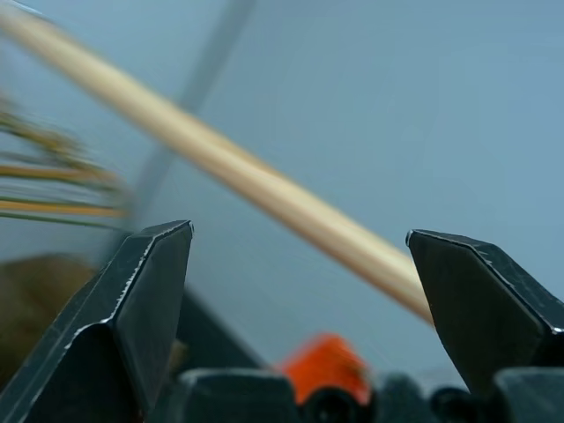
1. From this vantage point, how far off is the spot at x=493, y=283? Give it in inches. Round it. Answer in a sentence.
From the lens, the spot at x=493, y=283 is about 3 inches away.
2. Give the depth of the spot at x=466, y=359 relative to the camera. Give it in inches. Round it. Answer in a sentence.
The distance between the camera and the spot at x=466, y=359 comes out to 3 inches.
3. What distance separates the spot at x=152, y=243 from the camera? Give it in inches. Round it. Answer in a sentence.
The depth of the spot at x=152, y=243 is 3 inches.
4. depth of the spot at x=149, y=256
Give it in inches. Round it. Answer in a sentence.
The spot at x=149, y=256 lies at roughly 3 inches from the camera.
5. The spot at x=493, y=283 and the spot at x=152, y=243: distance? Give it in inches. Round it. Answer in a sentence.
The straight-line distance between the spot at x=493, y=283 and the spot at x=152, y=243 is 3 inches.
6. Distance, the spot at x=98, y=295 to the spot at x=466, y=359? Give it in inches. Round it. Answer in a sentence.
Measured point to point, the spot at x=98, y=295 and the spot at x=466, y=359 are 3 inches apart.
